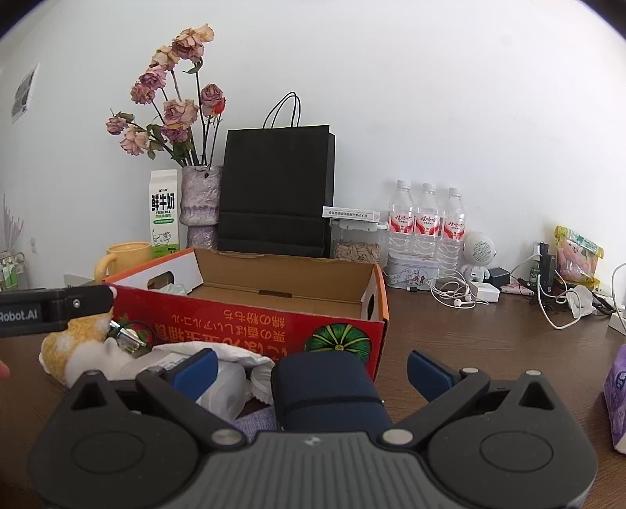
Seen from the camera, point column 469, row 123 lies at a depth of 57 cm.
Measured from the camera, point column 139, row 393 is 7 cm away.
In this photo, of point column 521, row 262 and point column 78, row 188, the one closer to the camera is point column 521, row 262.
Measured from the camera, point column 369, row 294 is 41 cm away.
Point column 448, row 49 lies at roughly 52 cm from the camera.
